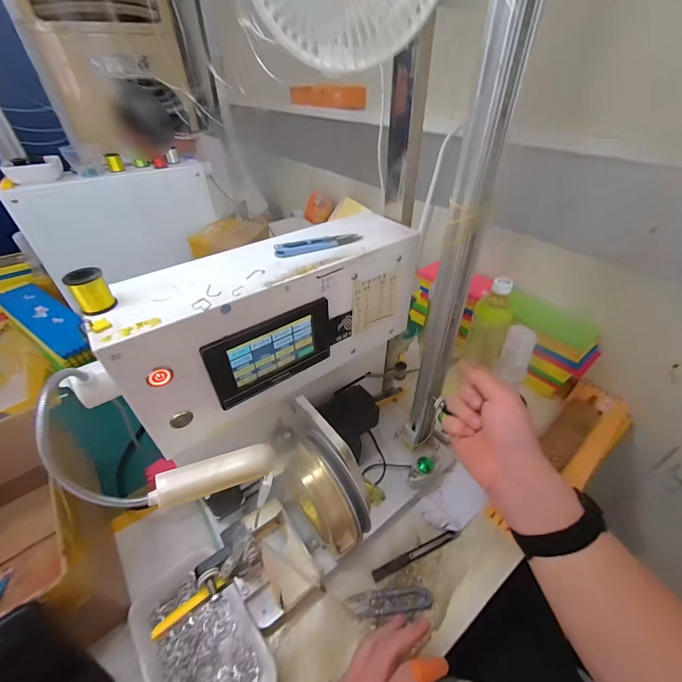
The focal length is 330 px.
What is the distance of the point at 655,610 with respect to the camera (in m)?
0.29

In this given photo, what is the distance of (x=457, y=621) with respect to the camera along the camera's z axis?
37.4 centimetres

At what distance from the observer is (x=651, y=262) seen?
0.47 m

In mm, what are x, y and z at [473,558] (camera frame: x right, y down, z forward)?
(170, 279, 419)

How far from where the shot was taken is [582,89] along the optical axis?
1.505 ft

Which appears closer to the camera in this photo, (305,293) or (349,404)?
(305,293)

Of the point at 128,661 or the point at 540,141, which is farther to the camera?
the point at 540,141

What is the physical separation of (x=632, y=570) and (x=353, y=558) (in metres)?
0.28

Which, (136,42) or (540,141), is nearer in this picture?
(540,141)

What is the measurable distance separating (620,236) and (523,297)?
0.569 ft

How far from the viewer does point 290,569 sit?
393mm

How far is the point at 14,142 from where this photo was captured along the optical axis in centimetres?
64.3

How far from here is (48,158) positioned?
60.8 centimetres

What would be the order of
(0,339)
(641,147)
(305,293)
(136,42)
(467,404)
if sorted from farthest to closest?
(136,42) > (0,339) > (641,147) > (467,404) > (305,293)

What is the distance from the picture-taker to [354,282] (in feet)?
1.19

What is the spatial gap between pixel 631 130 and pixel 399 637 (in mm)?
667

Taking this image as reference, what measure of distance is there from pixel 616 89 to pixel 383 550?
26.77 inches

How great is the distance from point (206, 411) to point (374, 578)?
29.6 centimetres

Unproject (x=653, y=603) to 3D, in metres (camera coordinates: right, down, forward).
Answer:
(0.278, 0.234, 0.291)

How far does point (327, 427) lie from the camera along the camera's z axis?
1.106 ft

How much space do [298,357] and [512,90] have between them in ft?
0.97

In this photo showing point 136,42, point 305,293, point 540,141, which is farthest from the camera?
point 136,42

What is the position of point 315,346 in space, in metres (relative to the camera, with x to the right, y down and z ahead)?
(-0.029, 0.006, 0.373)
